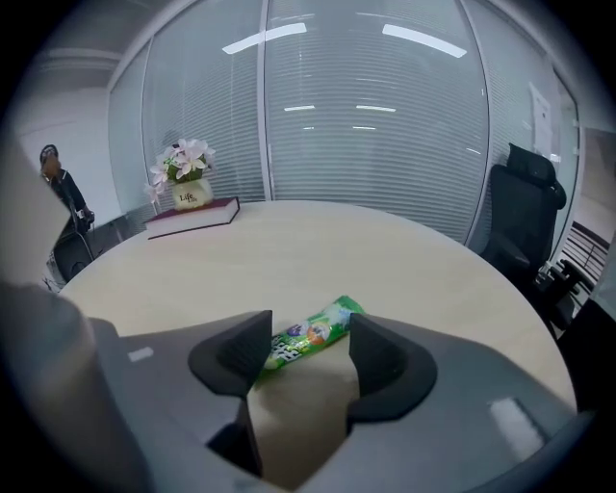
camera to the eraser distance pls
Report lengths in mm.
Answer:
not in frame
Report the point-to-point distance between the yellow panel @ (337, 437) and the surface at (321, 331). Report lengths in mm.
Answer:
not in this picture
